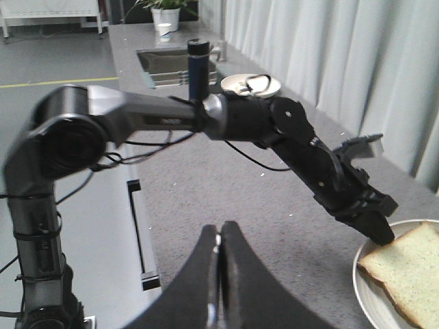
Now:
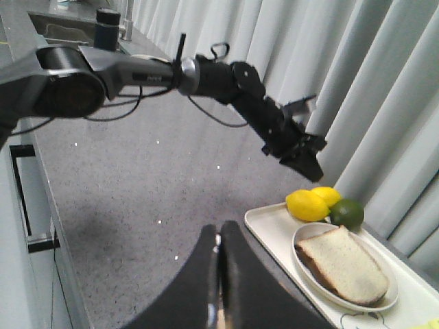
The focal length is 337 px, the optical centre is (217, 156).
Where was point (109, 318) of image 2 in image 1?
out of view
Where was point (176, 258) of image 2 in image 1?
hidden
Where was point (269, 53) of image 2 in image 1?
[376, 52]
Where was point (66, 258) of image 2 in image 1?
hidden
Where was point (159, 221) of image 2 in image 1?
hidden
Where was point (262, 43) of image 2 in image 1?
[365, 43]
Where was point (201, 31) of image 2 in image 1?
[295, 38]
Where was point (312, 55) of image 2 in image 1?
[432, 49]
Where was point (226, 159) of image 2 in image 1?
hidden
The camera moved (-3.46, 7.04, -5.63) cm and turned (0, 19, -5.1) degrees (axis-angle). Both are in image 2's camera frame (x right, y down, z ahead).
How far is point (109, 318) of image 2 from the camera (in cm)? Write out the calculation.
Match in image 1: out of view, so can't triangulate
Estimated depth ≈ 43.9 cm
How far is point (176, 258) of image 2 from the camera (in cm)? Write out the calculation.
Match in image 1: hidden, so can't triangulate
Estimated depth ≈ 55.4 cm
